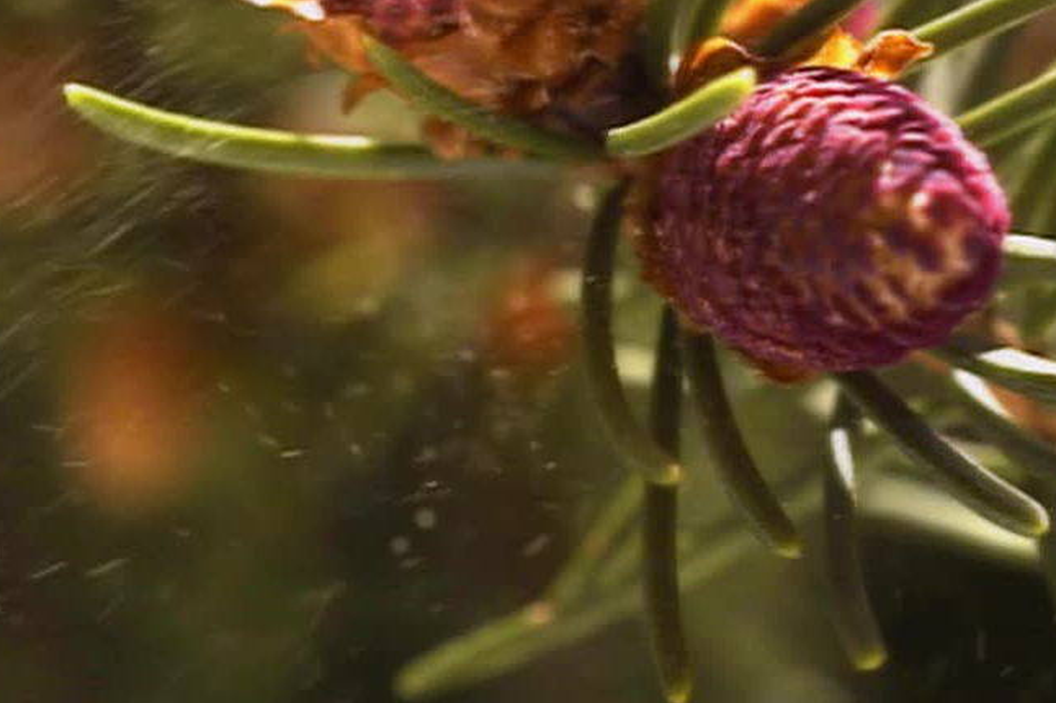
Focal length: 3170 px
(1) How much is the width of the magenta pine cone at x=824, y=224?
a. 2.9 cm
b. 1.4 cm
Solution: b. 1.4 cm
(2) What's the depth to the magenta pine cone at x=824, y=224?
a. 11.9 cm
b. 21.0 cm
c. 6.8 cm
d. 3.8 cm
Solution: a. 11.9 cm
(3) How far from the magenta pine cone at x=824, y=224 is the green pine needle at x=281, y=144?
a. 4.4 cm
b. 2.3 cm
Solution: b. 2.3 cm
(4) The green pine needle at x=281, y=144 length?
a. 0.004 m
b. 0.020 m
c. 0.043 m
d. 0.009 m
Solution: b. 0.020 m
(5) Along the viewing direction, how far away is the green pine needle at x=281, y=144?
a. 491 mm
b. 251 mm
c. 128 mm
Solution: c. 128 mm
